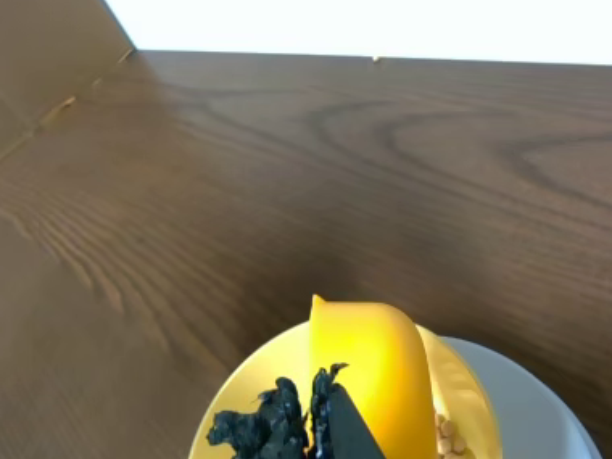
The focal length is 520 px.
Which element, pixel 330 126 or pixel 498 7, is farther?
pixel 330 126

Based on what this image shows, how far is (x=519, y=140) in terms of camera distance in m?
0.375

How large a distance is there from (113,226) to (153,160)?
0.328 feet

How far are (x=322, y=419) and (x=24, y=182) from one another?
0.735m

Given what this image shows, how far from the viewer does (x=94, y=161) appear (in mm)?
650

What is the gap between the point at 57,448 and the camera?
1.145 ft

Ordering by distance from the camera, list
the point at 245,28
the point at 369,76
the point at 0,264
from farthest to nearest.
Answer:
the point at 245,28
the point at 0,264
the point at 369,76

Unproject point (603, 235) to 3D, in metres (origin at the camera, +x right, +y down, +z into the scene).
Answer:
(0.167, 0.004, 0.297)

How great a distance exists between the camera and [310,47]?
0.598m

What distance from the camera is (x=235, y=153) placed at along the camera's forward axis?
1.711ft

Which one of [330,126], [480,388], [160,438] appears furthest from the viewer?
[330,126]

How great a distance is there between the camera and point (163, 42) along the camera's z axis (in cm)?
81.7

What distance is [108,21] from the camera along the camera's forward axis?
853mm

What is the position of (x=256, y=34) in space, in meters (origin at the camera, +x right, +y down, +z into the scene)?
(-0.061, -0.239, 0.646)

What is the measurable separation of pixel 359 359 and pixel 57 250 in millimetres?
492

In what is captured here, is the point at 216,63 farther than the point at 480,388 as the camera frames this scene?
Yes

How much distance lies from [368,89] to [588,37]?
0.188 m

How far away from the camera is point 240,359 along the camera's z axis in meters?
0.339

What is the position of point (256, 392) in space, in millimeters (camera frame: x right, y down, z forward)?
(-22, 72, 229)

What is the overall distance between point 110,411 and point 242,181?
0.750ft

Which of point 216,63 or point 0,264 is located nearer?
point 0,264

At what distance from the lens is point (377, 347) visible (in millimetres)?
130

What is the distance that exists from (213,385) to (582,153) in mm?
283
